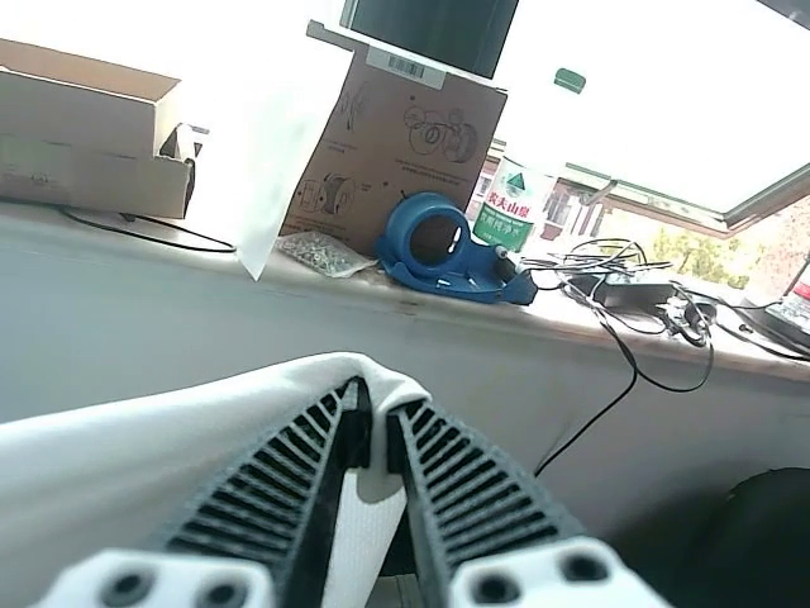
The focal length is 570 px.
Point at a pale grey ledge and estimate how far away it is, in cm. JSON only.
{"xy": [190, 250], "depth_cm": 49.3}
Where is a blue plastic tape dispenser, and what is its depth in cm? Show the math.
Pixel: (443, 261)
Edge pixels: (391, 213), (493, 303)
Apparent span = √((493 - 391)² + (303 - 213)²) = 136 px
Physical span ≈ 14.3 cm
Distance = focal length · physical span / apparent span = 570 · 14.3 / 136 = 59.9 cm
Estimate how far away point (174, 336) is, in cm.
51.6
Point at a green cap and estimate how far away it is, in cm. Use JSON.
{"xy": [571, 81], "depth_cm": 61.7}
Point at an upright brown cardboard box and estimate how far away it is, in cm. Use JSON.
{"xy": [391, 151], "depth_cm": 55.8}
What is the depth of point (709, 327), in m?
0.77
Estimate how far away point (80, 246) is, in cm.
46.2
